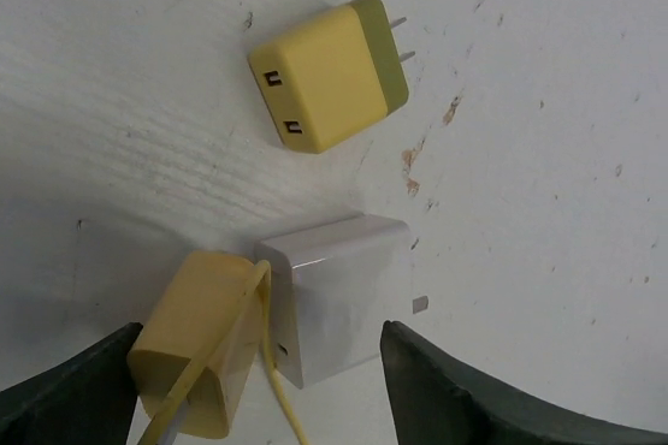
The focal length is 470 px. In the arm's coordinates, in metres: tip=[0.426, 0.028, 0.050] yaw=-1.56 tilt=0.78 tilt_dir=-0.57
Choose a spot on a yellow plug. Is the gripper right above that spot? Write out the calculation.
Yellow plug: pixel (199, 343)
Where the gripper would land: (258, 323)
Offset right in the image ≈ -0.026 m
Offset up in the image ≈ 0.005 m, ignoring height (the point only appears below the landing spot because of the viewpoint)
Image right, in the arm's axes = (cos(yaw), sin(yaw)) = (cos(-1.56), sin(-1.56)) = (0.011, -1.000)
Image up, in the arm's axes = (-sin(yaw), cos(yaw)) = (1.000, 0.011)
Move = offset right × image right + offset up × image up = -0.026 × (0.011, -1.000) + 0.005 × (1.000, 0.011) = (0.005, 0.026) m
Goal = tip + move = (0.426, 0.028) + (0.005, 0.026) = (0.431, 0.054) m
Length of the move = √(0.005² + 0.026²) = 0.026 m
Lined up (within 0.02 m)? 0.026 ≥ 0.02, so no
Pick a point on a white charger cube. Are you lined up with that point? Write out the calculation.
White charger cube: pixel (337, 301)
Where the gripper would land: (258, 323)
Offset right in the image ≈ 0.035 m
Offset up in the image ≈ 0.001 m
Image right, in the arm's axes = (cos(yaw), sin(yaw)) = (cos(-1.56), sin(-1.56)) = (0.011, -1.000)
Image up, in the arm's axes = (-sin(yaw), cos(yaw)) = (1.000, 0.011)
Move = offset right × image right + offset up × image up = 0.035 × (0.011, -1.000) + 0.001 × (1.000, 0.011) = (0.001, -0.035) m
Goal = tip + move = (0.426, 0.028) + (0.001, -0.035) = (0.427, -0.007) m
Length of the move = √(0.001² + (-0.035)²) = 0.035 m
Lined up (within 0.02 m)? 0.035 ≥ 0.02, so no
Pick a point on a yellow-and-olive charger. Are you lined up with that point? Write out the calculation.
Yellow-and-olive charger: pixel (329, 72)
Where the gripper would land: (258, 323)
Offset right in the image ≈ 0.030 m
Offset up in the image ≈ 0.081 m
Image right, in the arm's axes = (cos(yaw), sin(yaw)) = (cos(-1.56), sin(-1.56)) = (0.011, -1.000)
Image up, in the arm's axes = (-sin(yaw), cos(yaw)) = (1.000, 0.011)
Move = offset right × image right + offset up × image up = 0.030 × (0.011, -1.000) + 0.081 × (1.000, 0.011) = (0.081, -0.029) m
Goal = tip + move = (0.426, 0.028) + (0.081, -0.029) = (0.507, -0.001) m
Length of the move = √(0.081² + (-0.029)²) = 0.086 m
Lined up (within 0.02 m)? 0.086 ≥ 0.02, so no
